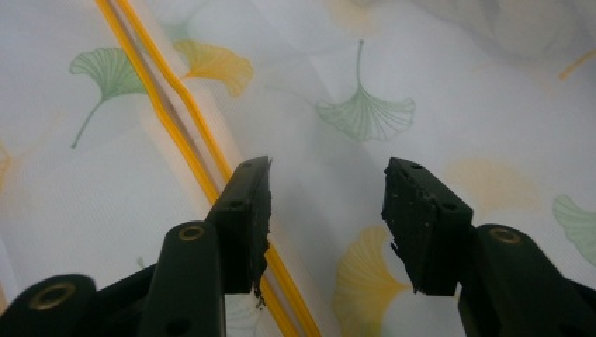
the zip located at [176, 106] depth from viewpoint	17 cm
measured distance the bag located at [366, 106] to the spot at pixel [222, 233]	13 cm
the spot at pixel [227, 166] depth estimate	16 cm
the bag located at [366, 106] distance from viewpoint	18 cm
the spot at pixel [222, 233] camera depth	8 cm
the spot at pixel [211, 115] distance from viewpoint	17 cm
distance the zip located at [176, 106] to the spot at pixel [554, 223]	21 cm
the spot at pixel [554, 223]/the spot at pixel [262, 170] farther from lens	the spot at pixel [554, 223]
